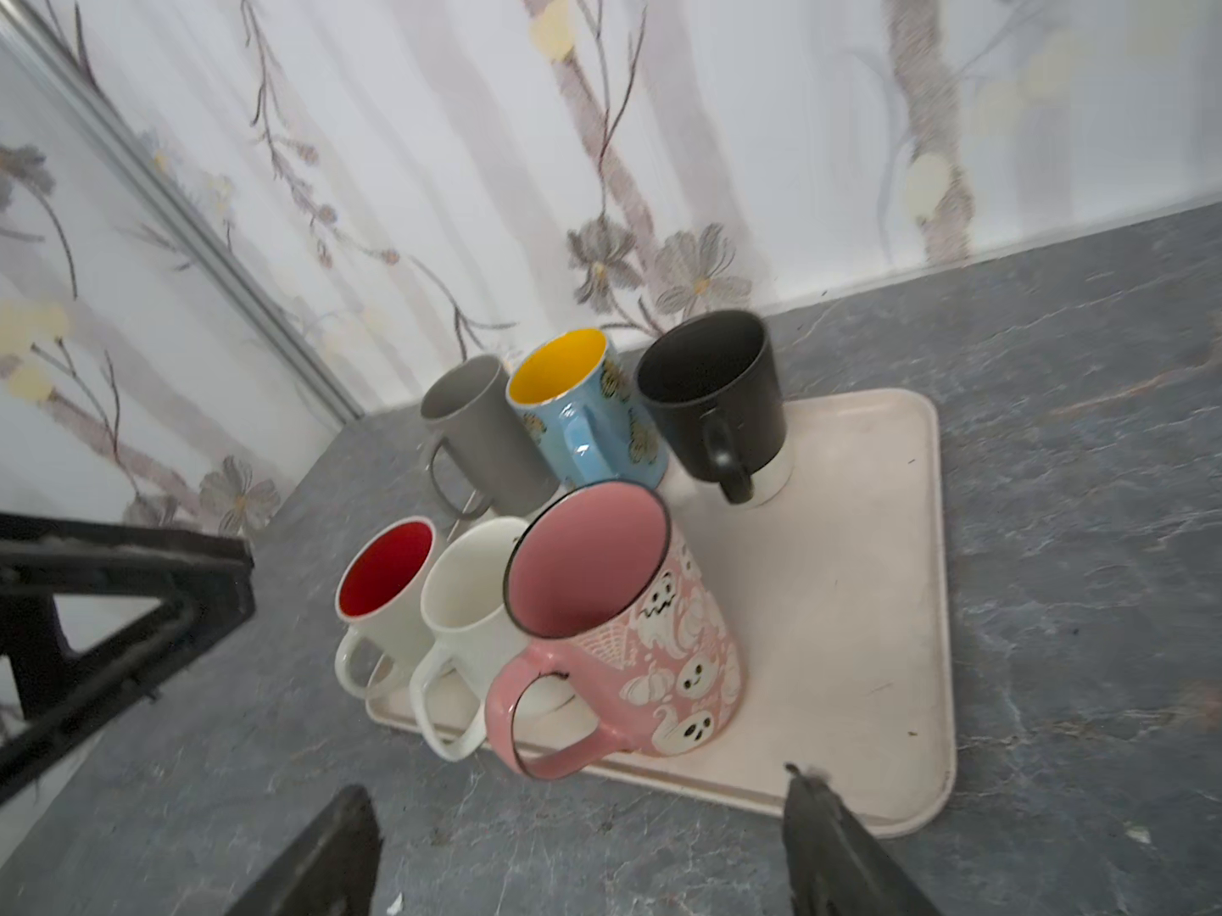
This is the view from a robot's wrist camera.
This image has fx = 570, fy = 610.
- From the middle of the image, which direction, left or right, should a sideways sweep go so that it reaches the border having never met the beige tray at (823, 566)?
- Left.
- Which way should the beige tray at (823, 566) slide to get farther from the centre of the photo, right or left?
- Right.
